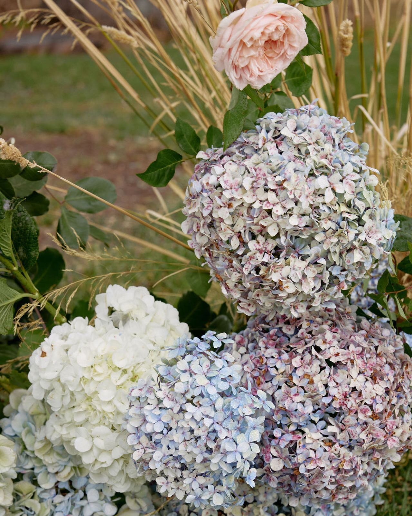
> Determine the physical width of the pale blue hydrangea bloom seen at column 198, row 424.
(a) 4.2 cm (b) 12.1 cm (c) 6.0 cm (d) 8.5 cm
b
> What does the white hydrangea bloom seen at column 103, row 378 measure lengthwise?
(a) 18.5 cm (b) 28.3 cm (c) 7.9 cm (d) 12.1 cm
a
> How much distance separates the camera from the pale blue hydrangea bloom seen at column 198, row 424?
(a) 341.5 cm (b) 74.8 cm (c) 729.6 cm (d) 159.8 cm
b
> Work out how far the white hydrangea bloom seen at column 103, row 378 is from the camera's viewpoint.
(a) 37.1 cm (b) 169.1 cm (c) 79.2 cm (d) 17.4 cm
c
